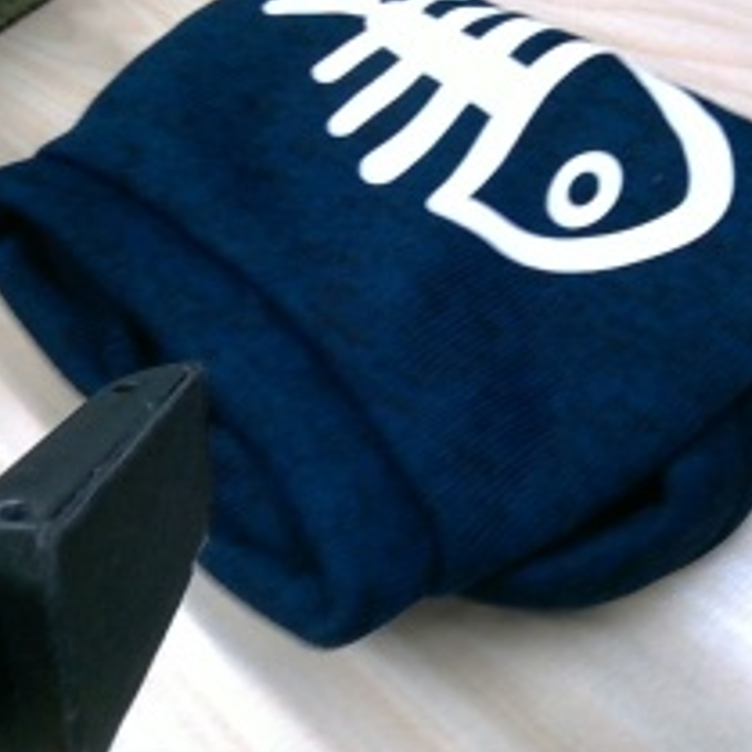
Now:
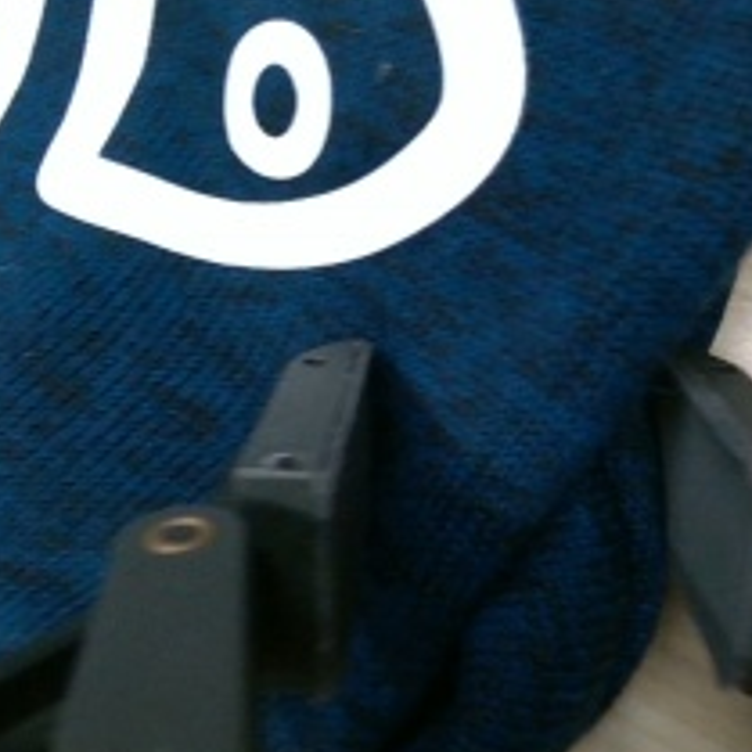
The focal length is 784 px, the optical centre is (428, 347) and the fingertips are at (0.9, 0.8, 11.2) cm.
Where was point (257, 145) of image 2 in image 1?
[563, 210]
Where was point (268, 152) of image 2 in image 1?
[569, 214]
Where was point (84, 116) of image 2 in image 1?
[463, 178]
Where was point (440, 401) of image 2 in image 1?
[675, 339]
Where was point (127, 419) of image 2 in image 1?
[459, 323]
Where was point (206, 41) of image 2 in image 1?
[544, 158]
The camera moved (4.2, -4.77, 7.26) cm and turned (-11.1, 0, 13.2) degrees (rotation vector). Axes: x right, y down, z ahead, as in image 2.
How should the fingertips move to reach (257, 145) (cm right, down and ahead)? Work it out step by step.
Match in image 1: (563, 210)
Lens distortion: small
Without the rotation = (563, 210) rotated by (11.1, 0, -13.2) degrees = (516, 18)
Disparity in x = 516 − 257 = 259 px
Pixels from centre = 516 − 428 = 88 px
Depth = (focal length × move right − pixels from centre × move ahead) / disparity = (784 × 4.2 − 88 × 7.26) / 259 = (3292.8 − 638.88) / 259 = 2653.92 / 259 = 10.2 cm
Right of the camera = (x − centre x) × depth / focal length = (257 − 428) × 10.2 / 784 = -2.2 cm
Down from the camera = (y − centre y) × depth / focal length = (145 − 347) × 10.2 / 784 = -2.6 cm
From the fingertips = (right, down, depth) − fingertips = (-2.2, -2.6, 10.2) − (0.9, 0.8, 11.2) = (-3.1, -3.4, -1.0) cm
Is that point where the fingertips would close? no
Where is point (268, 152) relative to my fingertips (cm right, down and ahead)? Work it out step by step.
Match in image 1: (569, 214)
Lens distortion: small
Without the rotation = (569, 214) rotated by (11.1, 0, -13.2) degrees = (523, 20)
Disparity in x = 523 − 268 = 255 px
Pixels from centre = 523 − 428 = 95 px
Depth = (focal length × move right − pixels from centre × move ahead) / disparity = (784 × 4.2 − 95 × 7.26) / 255 = (3292.8 − 689.7) / 255 = 2603.1 / 255 = 10.2 cm
Right of the camera = (x − centre x) × depth / focal length = (268 − 428) × 10.2 / 784 = -2.1 cm
Down from the camera = (y − centre y) × depth / focal length = (152 − 347) × 10.2 / 784 = -2.5 cm
From the fingertips = (right, down, depth) − fingertips = (-2.1, -2.5, 10.2) − (0.9, 0.8, 11.2) = (-3.0, -3.3, -1.0) cm
Is that point where the fingertips would close? no
